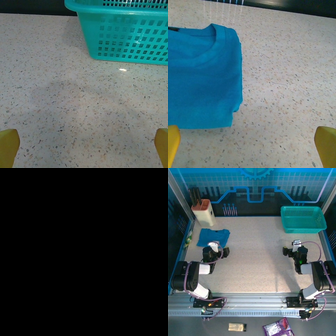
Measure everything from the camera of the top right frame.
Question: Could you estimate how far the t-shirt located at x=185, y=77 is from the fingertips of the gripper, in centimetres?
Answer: I'd put it at 9.9 centimetres.

